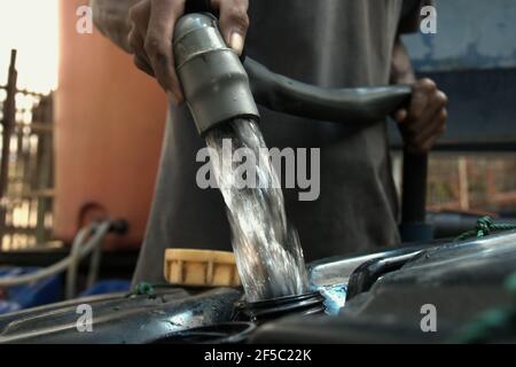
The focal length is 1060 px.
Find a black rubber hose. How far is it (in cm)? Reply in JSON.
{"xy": [323, 98], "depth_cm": 145.2}
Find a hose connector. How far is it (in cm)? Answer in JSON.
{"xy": [210, 73], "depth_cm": 120.5}
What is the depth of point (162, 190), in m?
1.60
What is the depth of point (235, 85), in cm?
120.3
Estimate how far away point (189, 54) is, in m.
1.22
